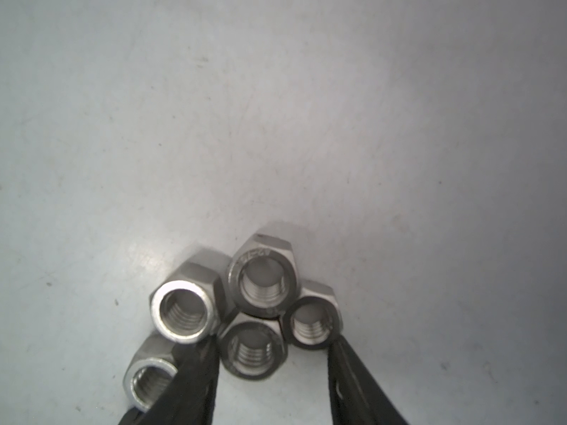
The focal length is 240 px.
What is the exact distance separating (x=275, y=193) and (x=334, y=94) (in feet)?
0.12

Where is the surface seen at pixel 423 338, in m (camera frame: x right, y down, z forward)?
(0.055, 0.046, 0.095)

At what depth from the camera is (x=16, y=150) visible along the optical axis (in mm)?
82

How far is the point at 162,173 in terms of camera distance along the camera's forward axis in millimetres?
84

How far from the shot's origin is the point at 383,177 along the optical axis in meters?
0.09

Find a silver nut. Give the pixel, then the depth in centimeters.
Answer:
(250, 353), 8.8 centimeters

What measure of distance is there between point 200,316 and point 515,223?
119 millimetres

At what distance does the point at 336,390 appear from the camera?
0.09m

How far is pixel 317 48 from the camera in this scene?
7.8cm

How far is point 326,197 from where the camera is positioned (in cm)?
8.6

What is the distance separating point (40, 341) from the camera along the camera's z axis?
94 millimetres

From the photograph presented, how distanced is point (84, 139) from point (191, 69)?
4.5cm

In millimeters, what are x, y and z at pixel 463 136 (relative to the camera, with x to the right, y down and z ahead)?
(61, -24, 83)

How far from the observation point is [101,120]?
0.08 meters

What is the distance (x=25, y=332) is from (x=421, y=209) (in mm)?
162
